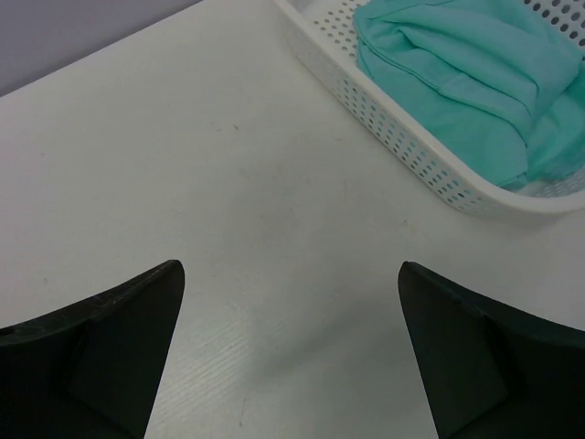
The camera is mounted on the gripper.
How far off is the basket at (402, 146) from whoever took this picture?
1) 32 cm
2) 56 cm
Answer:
1
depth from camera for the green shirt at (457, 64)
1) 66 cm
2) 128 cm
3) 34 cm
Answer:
3
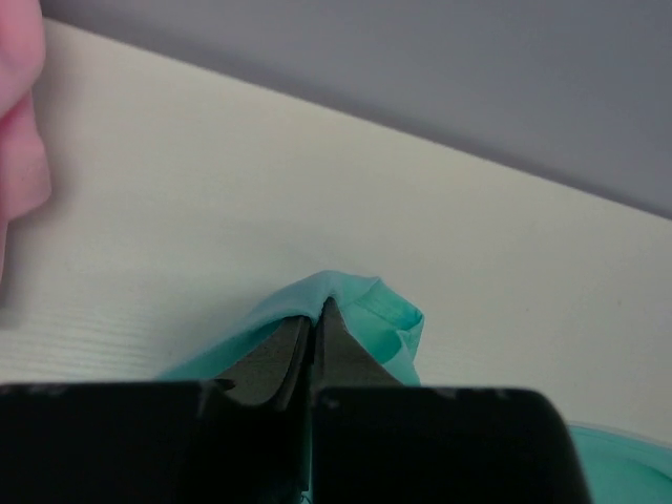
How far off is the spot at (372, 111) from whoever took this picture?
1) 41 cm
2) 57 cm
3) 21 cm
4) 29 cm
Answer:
4
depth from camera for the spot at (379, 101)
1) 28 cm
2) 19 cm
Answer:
1
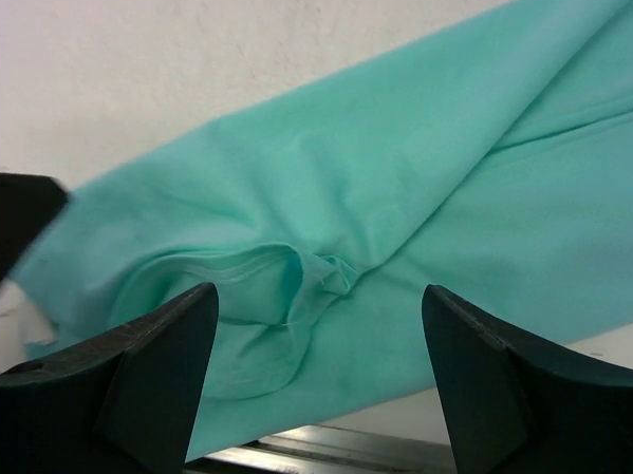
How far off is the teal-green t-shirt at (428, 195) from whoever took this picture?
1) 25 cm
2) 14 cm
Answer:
1
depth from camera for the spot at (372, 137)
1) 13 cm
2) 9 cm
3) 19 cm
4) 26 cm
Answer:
4
